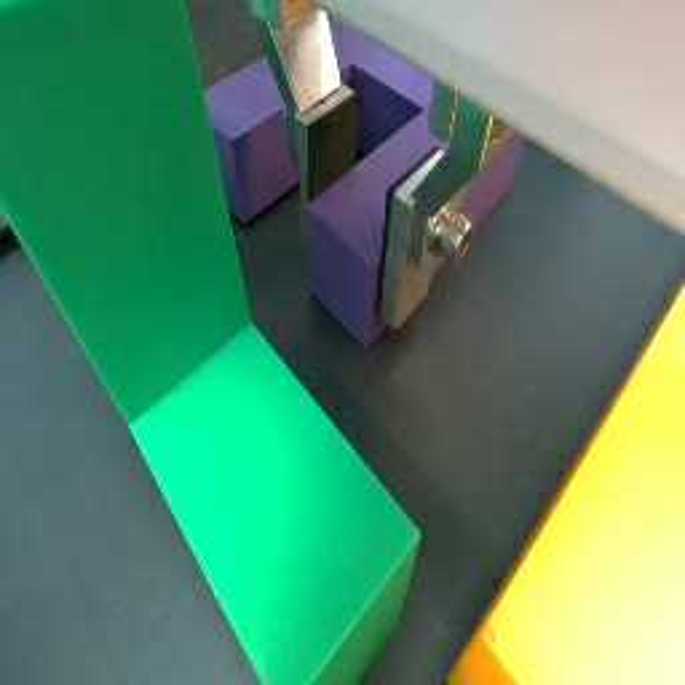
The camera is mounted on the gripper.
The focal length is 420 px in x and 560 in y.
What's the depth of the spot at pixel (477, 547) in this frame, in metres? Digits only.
0.113
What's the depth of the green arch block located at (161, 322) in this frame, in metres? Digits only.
0.077
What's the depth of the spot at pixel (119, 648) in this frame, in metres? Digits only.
0.104
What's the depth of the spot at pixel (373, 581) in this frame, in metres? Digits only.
0.067
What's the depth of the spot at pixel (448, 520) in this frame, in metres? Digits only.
0.117
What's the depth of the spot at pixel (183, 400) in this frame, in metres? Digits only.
0.085
